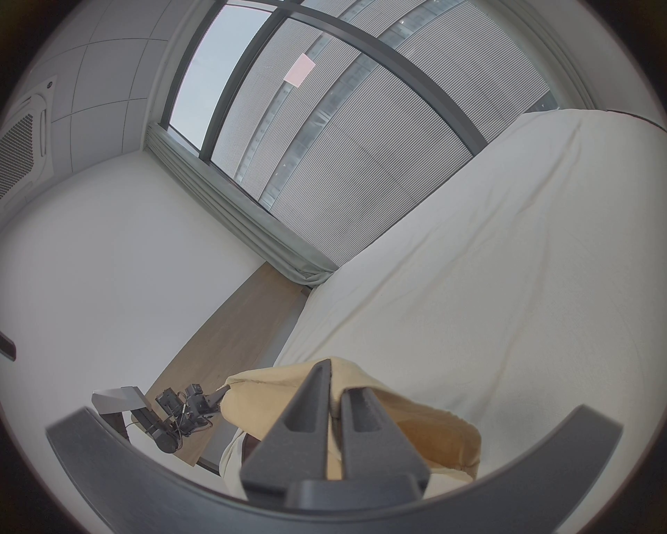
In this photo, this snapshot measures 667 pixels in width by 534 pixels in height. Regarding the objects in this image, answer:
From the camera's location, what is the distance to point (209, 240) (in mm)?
1293

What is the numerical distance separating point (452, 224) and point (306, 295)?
1.234 metres

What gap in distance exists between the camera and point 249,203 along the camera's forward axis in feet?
4.221

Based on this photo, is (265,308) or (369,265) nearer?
(369,265)

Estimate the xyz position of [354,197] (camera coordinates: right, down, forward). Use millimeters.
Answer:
(153, -487, 1201)

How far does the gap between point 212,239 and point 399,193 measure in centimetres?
148.6

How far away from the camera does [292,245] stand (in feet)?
4.474

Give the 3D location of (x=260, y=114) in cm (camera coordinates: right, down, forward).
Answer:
(-52.6, -112.1, 101.3)

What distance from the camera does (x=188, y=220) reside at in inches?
49.08

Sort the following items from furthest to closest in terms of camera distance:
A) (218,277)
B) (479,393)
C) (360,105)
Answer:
(218,277)
(360,105)
(479,393)

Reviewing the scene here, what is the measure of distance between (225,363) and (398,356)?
97.8cm

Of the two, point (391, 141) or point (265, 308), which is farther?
point (265, 308)

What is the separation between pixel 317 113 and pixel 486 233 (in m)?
1.193

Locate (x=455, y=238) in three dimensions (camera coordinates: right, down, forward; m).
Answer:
(0.373, -0.087, 0.476)

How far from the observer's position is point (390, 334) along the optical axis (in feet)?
1.460

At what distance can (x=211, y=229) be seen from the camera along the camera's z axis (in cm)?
135.9

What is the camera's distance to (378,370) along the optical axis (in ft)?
1.258

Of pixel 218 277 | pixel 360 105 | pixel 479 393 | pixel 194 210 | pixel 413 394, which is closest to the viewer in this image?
pixel 479 393

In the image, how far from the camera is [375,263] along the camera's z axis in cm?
87.9

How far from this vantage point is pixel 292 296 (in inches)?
56.14

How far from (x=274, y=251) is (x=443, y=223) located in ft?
3.858

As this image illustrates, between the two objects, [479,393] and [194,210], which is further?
[194,210]

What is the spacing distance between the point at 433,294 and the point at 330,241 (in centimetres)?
109.0
